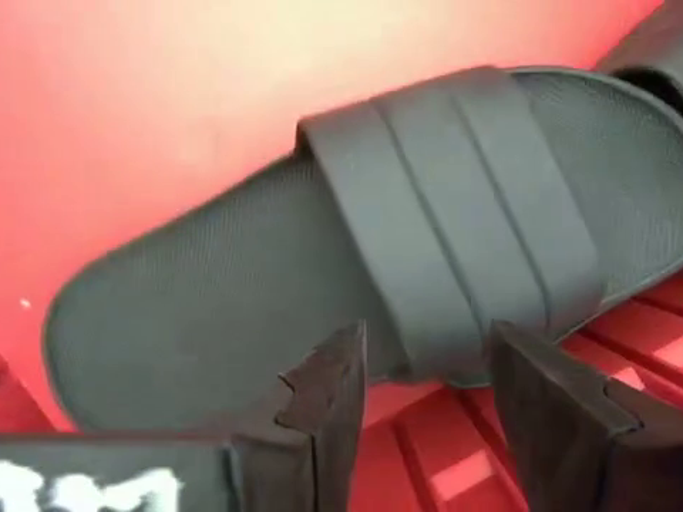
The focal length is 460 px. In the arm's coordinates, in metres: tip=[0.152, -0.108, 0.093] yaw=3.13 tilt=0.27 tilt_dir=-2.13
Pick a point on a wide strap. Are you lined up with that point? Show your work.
Wide strap: pixel (457, 204)
Spot straight below the gripper: (406, 312)
Offset right in the picture ≈ 0.015 m
Offset up in the picture ≈ 0.031 m
Picture right, in the arm's axes = (cos(yaw), sin(yaw)) = (cos(3.13), sin(3.13)) = (-1.000, 0.012)
Picture up, in the arm's axes = (-sin(yaw), cos(yaw)) = (-0.012, -1.000)
Move = offset right × picture right + offset up × picture up = 0.015 × (-1.000, 0.012) + 0.031 × (-0.012, -1.000) = (-0.015, -0.031) m
Target = tip + move = (0.152, -0.108) + (-0.015, -0.031) = (0.137, -0.139) m
Length of the move = √((-0.015)² + (-0.031)²) = 0.034 m
Lined up (within 0.02 m)? 0.034 ≥ 0.02, so no
